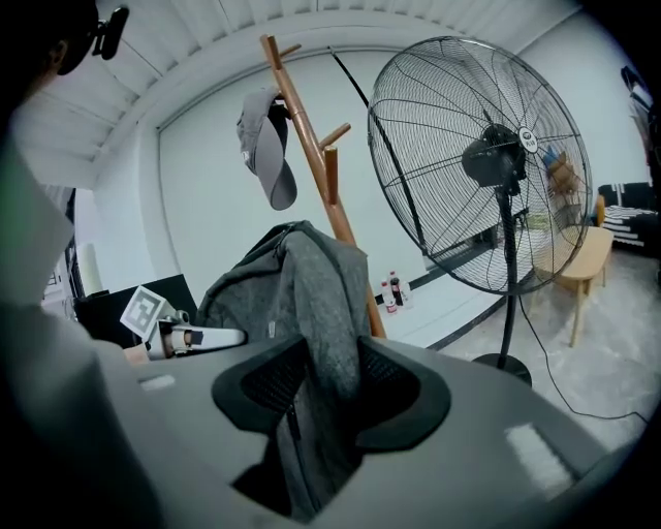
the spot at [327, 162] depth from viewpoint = 19.1cm
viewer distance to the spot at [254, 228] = 91.2cm
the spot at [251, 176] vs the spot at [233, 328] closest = The spot at [233, 328]
